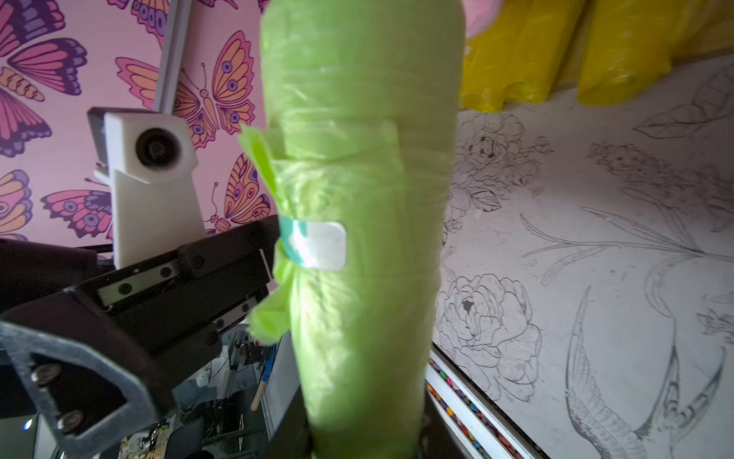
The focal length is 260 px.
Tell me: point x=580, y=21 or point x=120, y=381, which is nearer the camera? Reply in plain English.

Point x=120, y=381, by the look of it.

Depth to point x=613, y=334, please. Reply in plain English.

Close to 22.8 centimeters.

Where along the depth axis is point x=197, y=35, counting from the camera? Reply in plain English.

Roughly 50.3 centimeters.

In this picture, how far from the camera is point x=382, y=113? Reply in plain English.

5.2 centimeters.

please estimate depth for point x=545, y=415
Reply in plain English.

Around 25.8 centimeters.

